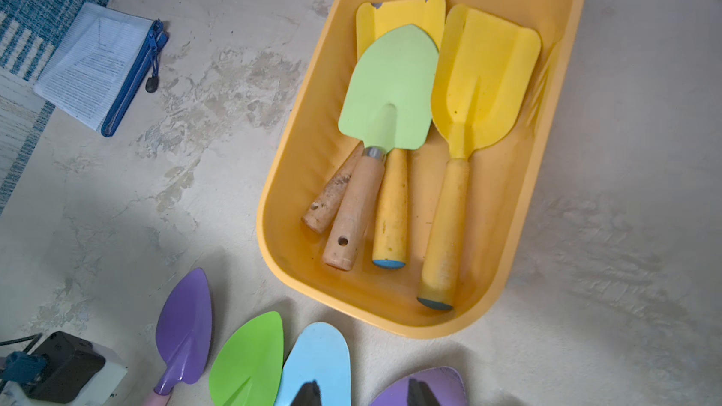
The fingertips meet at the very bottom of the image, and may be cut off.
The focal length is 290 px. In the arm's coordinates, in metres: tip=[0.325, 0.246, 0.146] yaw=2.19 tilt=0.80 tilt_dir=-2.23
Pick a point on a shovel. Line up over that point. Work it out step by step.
Shovel: at (183, 333)
Spot straight below the gripper: (414, 361)
Gap right in the picture ≈ -0.209 m
Gap up in the picture ≈ 0.017 m
Picture right, in the arm's axes = (cos(yaw), sin(yaw)) = (cos(2.19), sin(2.19)) = (-0.580, 0.814)
Picture up, in the arm's axes = (-sin(yaw), cos(yaw)) = (-0.814, -0.580)
Move = gap right · picture right + gap up · picture up = -0.209 · (-0.580, 0.814) + 0.017 · (-0.814, -0.580) = (0.107, -0.180) m
Goal = tip + move = (0.325, 0.246) + (0.107, -0.180) = (0.432, 0.066) m
Length of the move = √(0.107² + (-0.180)²) = 0.209 m
Lined up to begin with (within 0.02 m)? 0.209 ≥ 0.02, so no
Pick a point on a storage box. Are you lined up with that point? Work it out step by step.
Storage box: at (315, 116)
Spot straight below the gripper: (414, 361)
Gap right in the picture ≈ -0.061 m
Gap up in the picture ≈ 0.173 m
Picture right, in the arm's axes = (cos(yaw), sin(yaw)) = (cos(2.19), sin(2.19)) = (-0.580, 0.814)
Picture up, in the arm's axes = (-sin(yaw), cos(yaw)) = (-0.814, -0.580)
Move = gap right · picture right + gap up · picture up = -0.061 · (-0.580, 0.814) + 0.173 · (-0.814, -0.580) = (-0.105, -0.150) m
Goal = tip + move = (0.325, 0.246) + (-0.105, -0.150) = (0.220, 0.096) m
Length of the move = √((-0.105)² + (-0.150)²) = 0.183 m
Lined up (within 0.02 m)? 0.183 ≥ 0.02, so no
